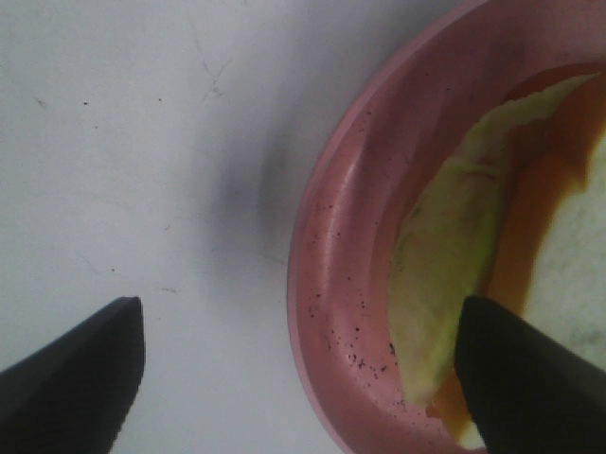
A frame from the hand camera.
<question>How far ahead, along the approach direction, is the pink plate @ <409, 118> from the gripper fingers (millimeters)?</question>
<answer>Roughly 68 millimeters.</answer>
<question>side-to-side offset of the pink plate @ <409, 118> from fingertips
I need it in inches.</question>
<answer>Right 1.5 inches.</answer>
